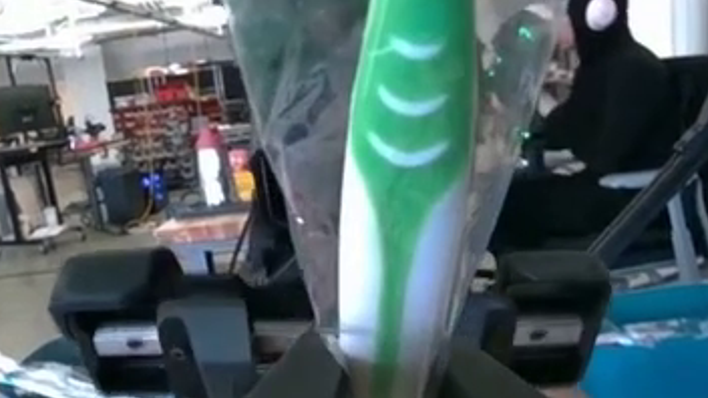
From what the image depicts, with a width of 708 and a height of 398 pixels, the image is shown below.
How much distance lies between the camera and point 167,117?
522.6 centimetres

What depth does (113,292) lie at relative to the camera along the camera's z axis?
0.666ft

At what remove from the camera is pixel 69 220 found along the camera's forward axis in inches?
210.89

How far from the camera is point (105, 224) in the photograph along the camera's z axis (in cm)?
526.1

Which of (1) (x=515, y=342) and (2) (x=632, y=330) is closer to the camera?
(1) (x=515, y=342)

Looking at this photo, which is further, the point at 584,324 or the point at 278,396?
the point at 584,324

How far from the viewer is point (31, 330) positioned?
12.617 feet

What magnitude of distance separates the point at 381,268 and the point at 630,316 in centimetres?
60.9

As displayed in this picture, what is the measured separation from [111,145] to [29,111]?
0.686 meters

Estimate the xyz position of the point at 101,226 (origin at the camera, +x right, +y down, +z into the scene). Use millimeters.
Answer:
(-2098, 225, 5303)

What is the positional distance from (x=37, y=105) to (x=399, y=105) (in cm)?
564.5

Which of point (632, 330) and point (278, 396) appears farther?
point (632, 330)

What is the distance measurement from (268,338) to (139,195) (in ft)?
17.507

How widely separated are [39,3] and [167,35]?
961 millimetres

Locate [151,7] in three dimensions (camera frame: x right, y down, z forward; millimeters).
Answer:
(-1501, -1415, 4861)

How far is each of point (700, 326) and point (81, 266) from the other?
582mm

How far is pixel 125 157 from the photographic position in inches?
205.70

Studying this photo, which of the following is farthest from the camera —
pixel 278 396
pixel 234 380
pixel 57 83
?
pixel 57 83

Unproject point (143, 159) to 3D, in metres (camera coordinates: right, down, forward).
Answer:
(-1.707, -0.315, 5.236)

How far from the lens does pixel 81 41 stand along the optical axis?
197.60 inches

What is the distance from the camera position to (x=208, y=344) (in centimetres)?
19.8

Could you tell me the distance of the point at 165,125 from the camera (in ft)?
17.160

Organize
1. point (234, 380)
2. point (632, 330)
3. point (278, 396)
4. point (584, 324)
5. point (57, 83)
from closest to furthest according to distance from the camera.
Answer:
point (278, 396) < point (234, 380) < point (584, 324) < point (632, 330) < point (57, 83)
